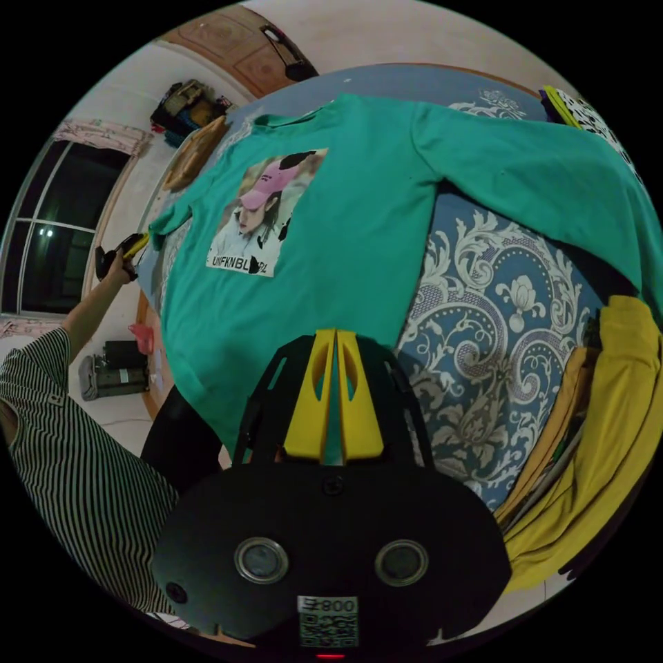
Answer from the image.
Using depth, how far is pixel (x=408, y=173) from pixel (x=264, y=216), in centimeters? 20.8 cm
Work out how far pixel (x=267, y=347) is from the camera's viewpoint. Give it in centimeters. 23.4 cm
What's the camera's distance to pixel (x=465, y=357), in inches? 5.8 in
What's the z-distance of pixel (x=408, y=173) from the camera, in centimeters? 16.1 cm
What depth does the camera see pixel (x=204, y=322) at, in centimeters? 29.6 cm
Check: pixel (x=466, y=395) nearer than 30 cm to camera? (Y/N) Y
